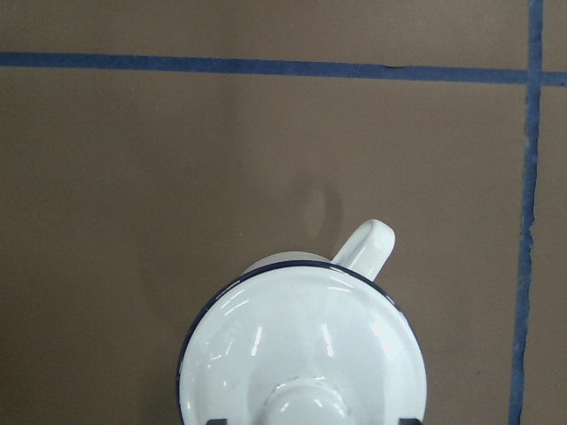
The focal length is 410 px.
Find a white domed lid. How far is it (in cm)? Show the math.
Position in the image: (302, 343)
Opposite edges: (185, 343), (416, 343)
Apparent span = 416 - 185 = 231 px
True span ≈ 9.6 cm
Distance from the camera = focal length · true span / apparent span = 410 · 9.6 / 231 = 17.0 cm
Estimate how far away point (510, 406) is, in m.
0.282
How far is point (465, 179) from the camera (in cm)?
27.7
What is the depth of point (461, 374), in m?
0.281
